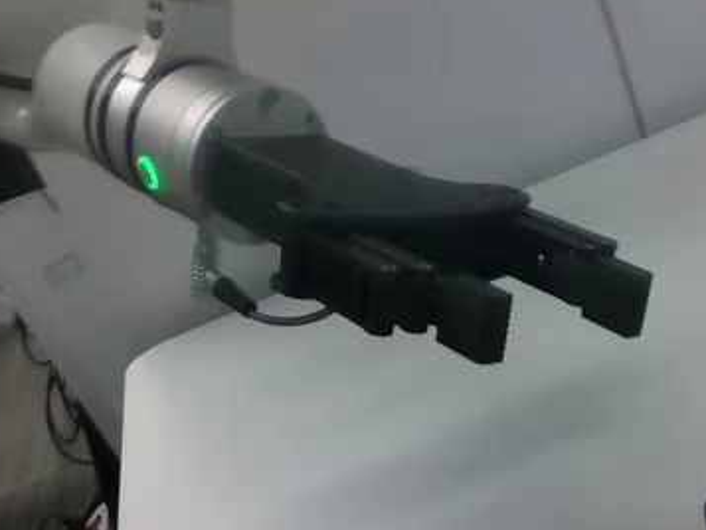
**Question:** Which is nearer in depth, the point at (689,362) or the point at (380,147)? Tell me briefly.
**Answer:** The point at (689,362) is the nearer one.

**Question:** What's farther from the viewpoint: the point at (370,297) or the point at (147,525)? Tell me briefly.
**Answer:** That would be the point at (147,525).

**Question:** Need depth of the point at (617,176) from the camera. Tell me briefly.
**Answer:** Roughly 79.1 cm from the viewpoint.

**Question:** quick q: the point at (125,503) under 28 cm from the cam? Reply YES or NO.
**Answer:** NO

**Question:** how far away is the point at (467,113) from the camera in this shot
Tell me briefly.
**Answer:** Depth: 83.9 cm.

